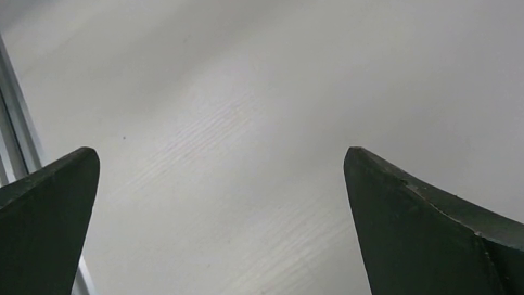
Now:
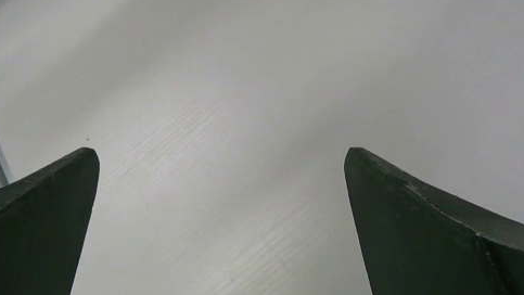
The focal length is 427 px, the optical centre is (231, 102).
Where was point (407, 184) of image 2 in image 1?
on the gripper
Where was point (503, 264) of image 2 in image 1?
on the gripper
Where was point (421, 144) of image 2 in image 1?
[471, 168]
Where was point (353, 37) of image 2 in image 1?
[402, 49]
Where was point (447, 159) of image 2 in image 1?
[499, 186]
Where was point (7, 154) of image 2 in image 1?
[45, 146]
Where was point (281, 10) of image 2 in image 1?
[327, 16]
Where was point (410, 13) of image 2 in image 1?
[466, 27]
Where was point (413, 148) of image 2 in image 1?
[463, 171]
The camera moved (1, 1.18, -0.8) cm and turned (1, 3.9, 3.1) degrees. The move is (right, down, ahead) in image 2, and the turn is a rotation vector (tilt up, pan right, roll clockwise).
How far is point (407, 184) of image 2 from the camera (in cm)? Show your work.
In image 1: it moves with the camera, so can't triangulate
Depth by eye ≈ 10.7 cm
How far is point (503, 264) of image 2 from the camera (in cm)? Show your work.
In image 1: it moves with the camera, so can't triangulate
Depth by eye ≈ 6.5 cm
